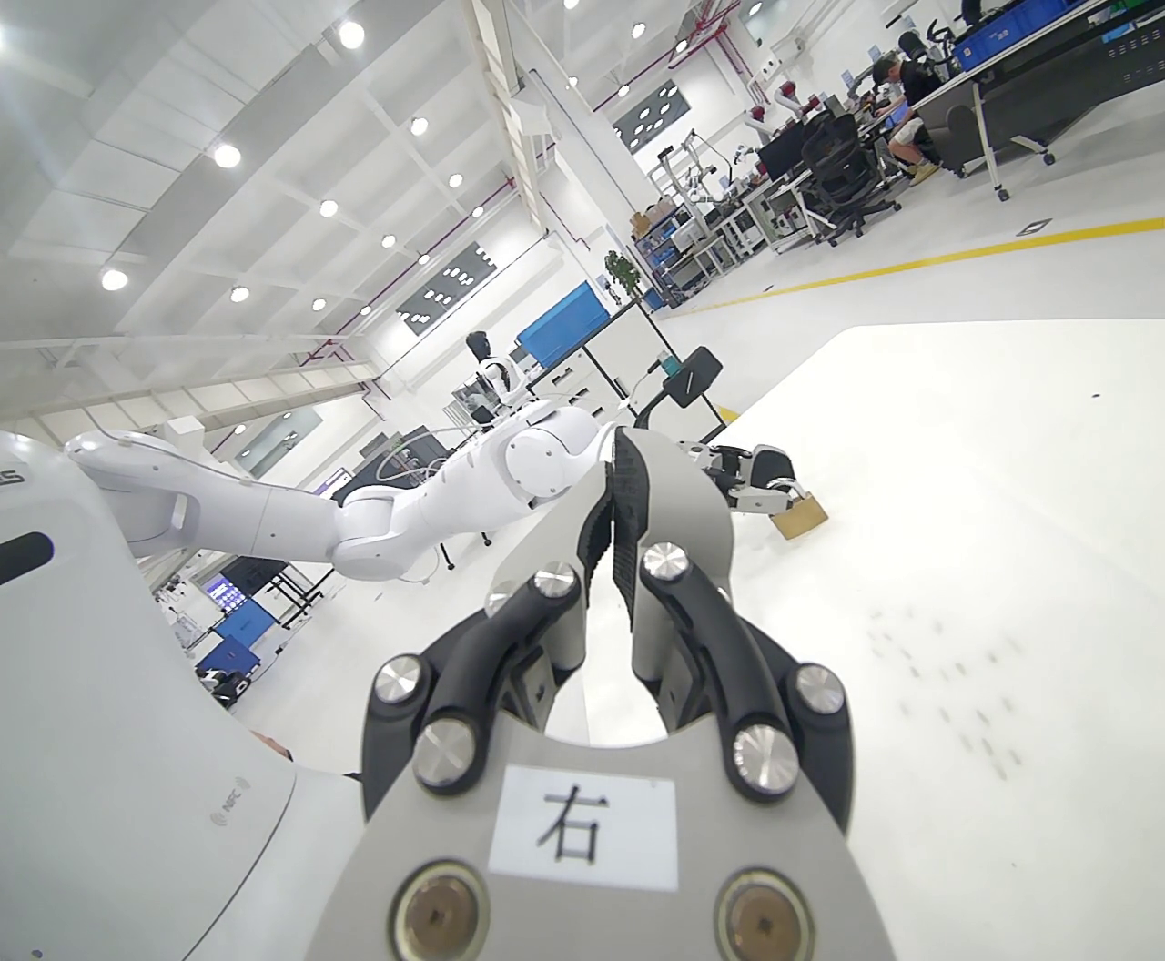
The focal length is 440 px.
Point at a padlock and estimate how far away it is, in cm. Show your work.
Pixel: (803, 515)
Edge pixels: (772, 520), (810, 493)
Size in the image = sqrt((810 - 772)**2 + (520 - 493)**2) = 47 px
Physical size ~ 4.1 cm
Distance from the camera = focal length * physical size / size in the image = 440 * 4.1 / 47 = 38.4 cm
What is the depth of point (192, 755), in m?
0.292
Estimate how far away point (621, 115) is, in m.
5.623
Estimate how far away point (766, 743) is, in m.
0.061
